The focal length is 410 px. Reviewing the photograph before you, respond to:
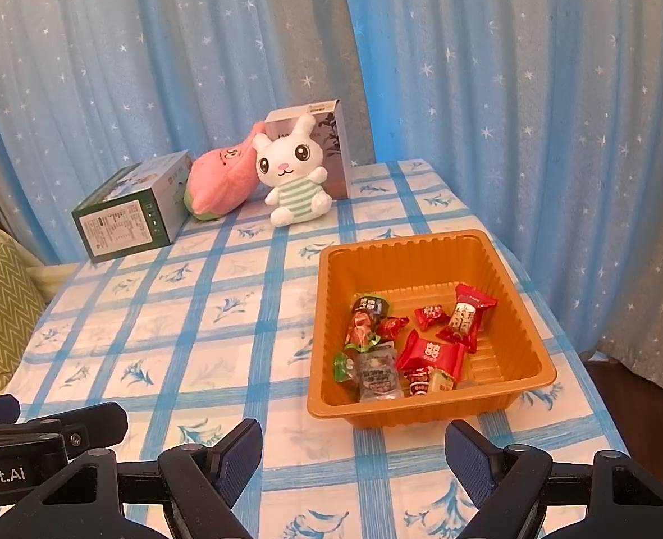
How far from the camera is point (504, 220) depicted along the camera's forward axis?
39.46 inches

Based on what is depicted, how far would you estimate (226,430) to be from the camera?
41.2 cm

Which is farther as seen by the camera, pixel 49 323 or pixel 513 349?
pixel 49 323

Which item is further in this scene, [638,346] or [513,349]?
[638,346]

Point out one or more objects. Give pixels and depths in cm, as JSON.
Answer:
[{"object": "orange tray", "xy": [514, 301], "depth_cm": 40.6}, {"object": "snacks", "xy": [406, 349], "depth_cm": 42.6}]

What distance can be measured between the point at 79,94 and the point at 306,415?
1220 mm

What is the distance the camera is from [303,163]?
2.375ft

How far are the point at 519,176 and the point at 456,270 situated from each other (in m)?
0.519

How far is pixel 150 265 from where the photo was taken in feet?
2.476

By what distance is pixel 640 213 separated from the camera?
913 mm

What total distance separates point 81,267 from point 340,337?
0.682 metres

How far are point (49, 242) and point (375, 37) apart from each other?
1.409 meters

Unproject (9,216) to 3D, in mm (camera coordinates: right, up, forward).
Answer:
(-1298, 267, 1331)

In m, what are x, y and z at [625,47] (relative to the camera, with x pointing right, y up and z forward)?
(0.660, 0.551, 0.700)

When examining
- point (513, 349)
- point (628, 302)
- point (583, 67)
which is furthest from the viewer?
point (628, 302)

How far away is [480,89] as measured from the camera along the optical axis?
33.63 inches

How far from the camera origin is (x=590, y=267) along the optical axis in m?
1.038

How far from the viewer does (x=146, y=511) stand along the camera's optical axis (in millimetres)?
312
